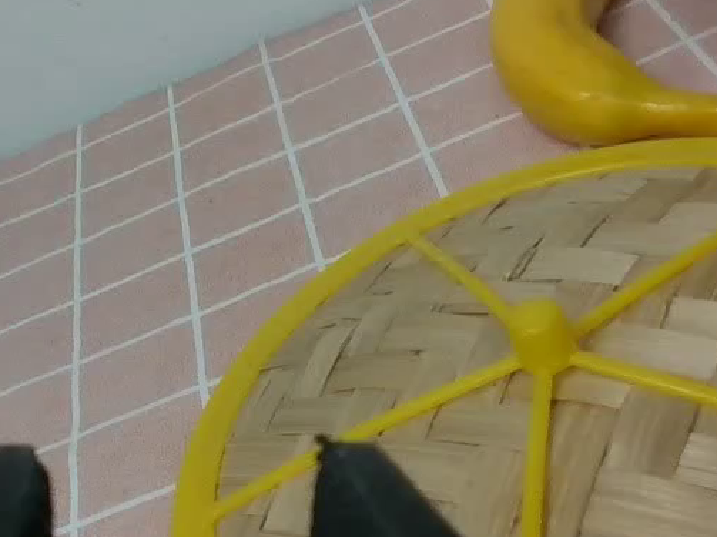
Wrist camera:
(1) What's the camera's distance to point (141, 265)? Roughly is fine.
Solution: It's 46 cm away.
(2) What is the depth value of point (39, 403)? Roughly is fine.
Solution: That's 42 cm.
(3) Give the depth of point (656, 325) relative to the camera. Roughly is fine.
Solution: 32 cm or so.
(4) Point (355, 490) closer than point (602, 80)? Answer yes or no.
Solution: yes
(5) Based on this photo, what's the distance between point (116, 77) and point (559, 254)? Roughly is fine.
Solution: Roughly 28 cm.
